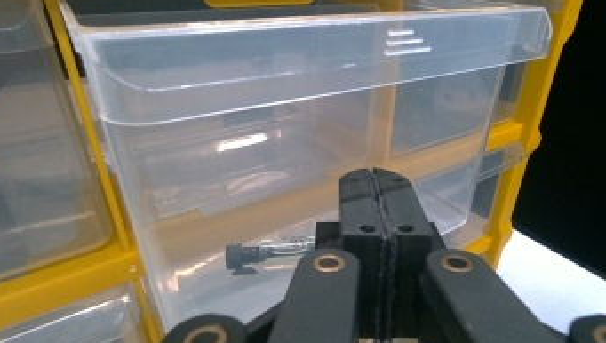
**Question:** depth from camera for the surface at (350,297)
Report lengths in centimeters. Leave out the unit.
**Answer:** 6.3

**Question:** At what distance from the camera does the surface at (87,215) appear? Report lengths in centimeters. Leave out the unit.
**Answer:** 13.4

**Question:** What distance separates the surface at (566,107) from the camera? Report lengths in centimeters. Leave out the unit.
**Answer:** 83.4

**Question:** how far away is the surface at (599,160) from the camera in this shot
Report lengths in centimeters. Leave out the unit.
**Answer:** 79.6

